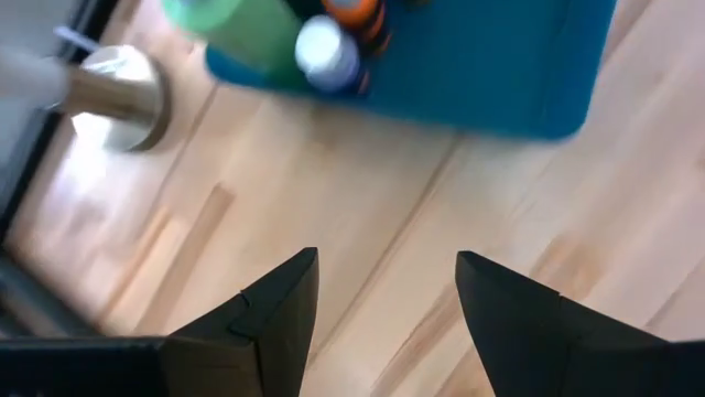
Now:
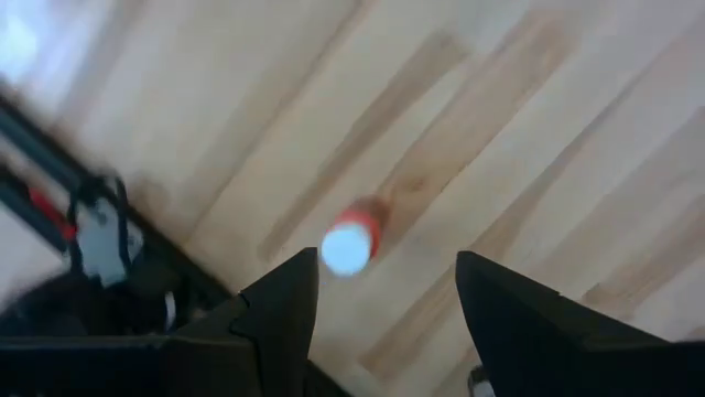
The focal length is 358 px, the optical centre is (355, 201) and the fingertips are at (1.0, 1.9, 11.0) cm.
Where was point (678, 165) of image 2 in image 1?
out of view
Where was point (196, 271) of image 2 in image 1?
out of view
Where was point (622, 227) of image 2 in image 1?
out of view
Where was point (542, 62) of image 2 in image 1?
[576, 281]
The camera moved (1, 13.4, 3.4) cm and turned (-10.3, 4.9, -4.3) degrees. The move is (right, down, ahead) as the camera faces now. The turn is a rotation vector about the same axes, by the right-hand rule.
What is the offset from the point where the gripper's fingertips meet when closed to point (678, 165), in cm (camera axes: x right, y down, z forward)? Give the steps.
Match in image 1: out of view, so can't triangulate
Estimated depth ≈ 25.1 cm
Right of the camera ≈ 22.9 cm
Down from the camera ≈ -2.6 cm
Offset = (right, down, depth) - fingertips = (22.9, -2.6, 25.1) - (1.0, 1.9, 11.0) = (21.9, -4.5, 14.1) cm
Would the fingertips close on that exact spot? no
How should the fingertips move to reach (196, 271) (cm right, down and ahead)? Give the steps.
Match in image 1: out of view, so can't triangulate
Estimated depth ≈ 31.3 cm
Right of the camera = (x - centre x) * depth / focal length = (196 - 355) * 31.3 / 358 = -13.9 cm
Down from the camera = (y - centre y) * depth / focal length = (271 - 201) * 31.3 / 358 = 6.1 cm
Offset = (right, down, depth) - fingertips = (-13.9, 6.1, 31.3) - (1.0, 1.9, 11.0) = (-14.9, 4.2, 20.3) cm
Would the fingertips close on that exact spot? no
